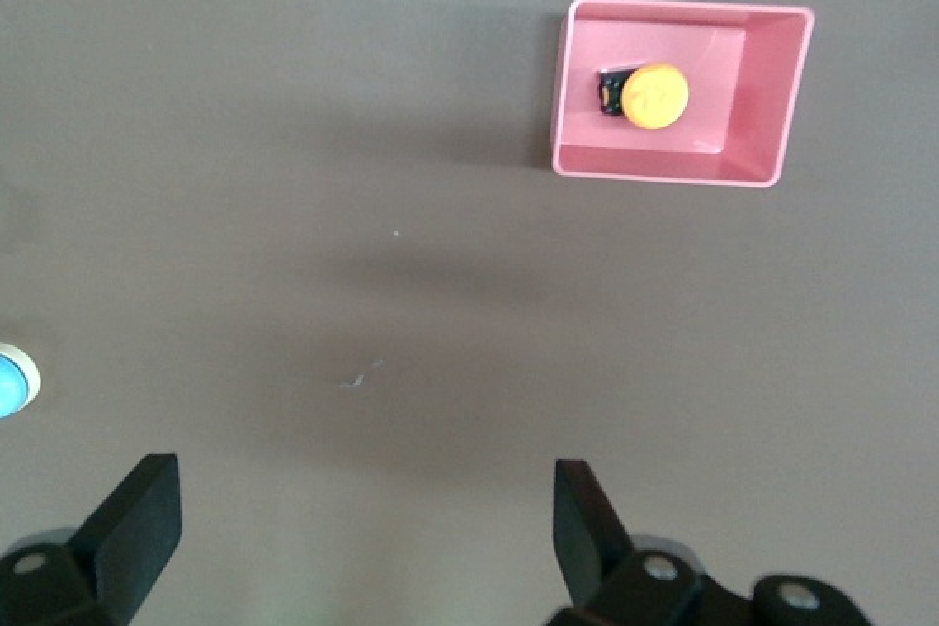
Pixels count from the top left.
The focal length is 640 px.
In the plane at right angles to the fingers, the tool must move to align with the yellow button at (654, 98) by 6.2 inches to the right and 4.7 inches up.
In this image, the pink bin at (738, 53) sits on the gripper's right.
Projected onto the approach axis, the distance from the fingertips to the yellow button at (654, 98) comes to 9.1 inches.
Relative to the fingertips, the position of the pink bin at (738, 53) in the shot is higher.
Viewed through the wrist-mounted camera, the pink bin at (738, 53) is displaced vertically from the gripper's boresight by 6.2 inches up.
